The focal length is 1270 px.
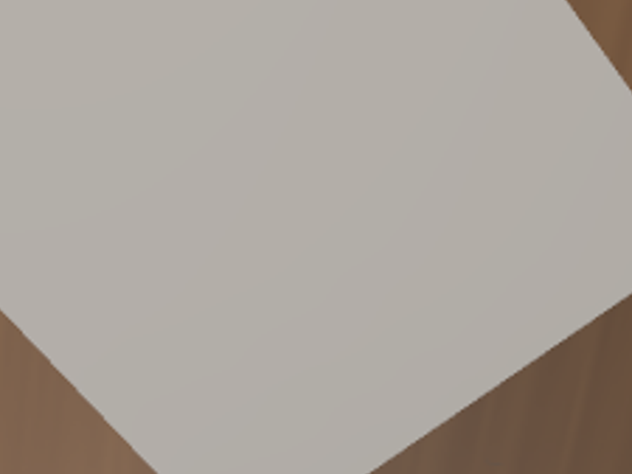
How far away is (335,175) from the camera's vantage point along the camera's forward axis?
0.10 m

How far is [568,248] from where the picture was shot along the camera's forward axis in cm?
10.0

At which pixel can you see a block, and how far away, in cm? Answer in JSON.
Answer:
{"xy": [209, 79], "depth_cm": 9.7}

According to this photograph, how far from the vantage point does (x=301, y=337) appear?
0.342ft

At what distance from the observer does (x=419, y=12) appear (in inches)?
3.73
